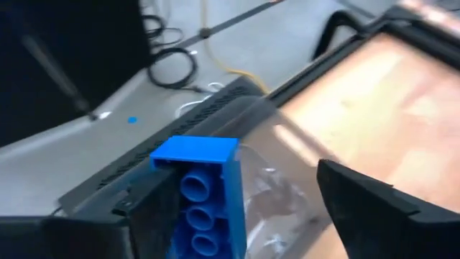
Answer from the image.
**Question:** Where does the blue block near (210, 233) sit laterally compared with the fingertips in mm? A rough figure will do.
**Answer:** left by 19 millimeters

